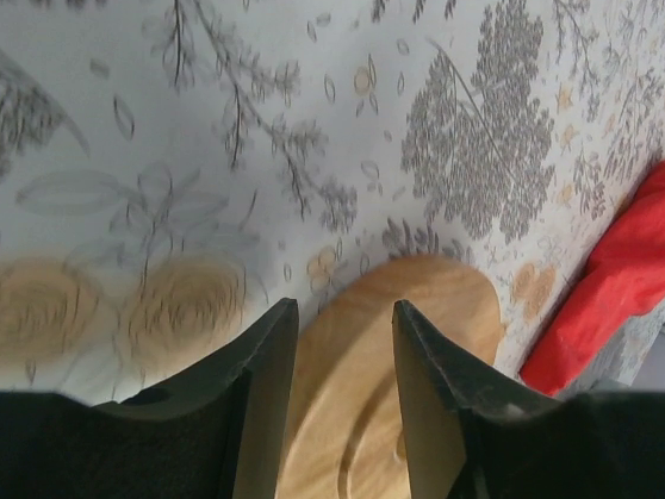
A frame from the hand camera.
In camera coordinates, point (470,323) has a depth of 0.213 metres.
Measured from the camera, the farther of point (365,443) and point (470,295) is point (470,295).
As the crow flies, point (61,75) to point (365,443) is 0.155 metres.
The camera sees point (235,195) at a depth of 0.136 metres.
The depth of point (442,178) is 0.201 metres.
The camera depth at point (61,75) is 0.098 metres.
Going straight from point (505,351) to point (470,323) covers 0.138 metres.
